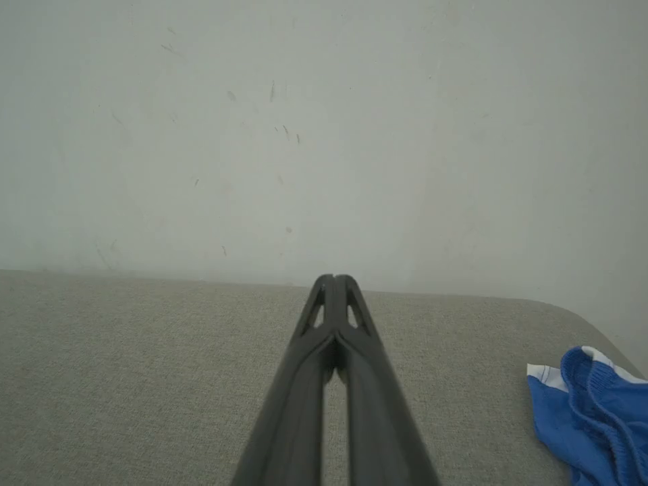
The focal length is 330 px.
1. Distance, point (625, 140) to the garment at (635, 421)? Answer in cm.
It's about 40.2 cm.
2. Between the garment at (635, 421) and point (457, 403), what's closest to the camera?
The garment at (635, 421) is the nearer one.
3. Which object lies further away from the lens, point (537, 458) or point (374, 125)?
That would be point (374, 125).
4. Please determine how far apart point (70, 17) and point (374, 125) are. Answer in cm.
Somewhere around 46.3 cm.
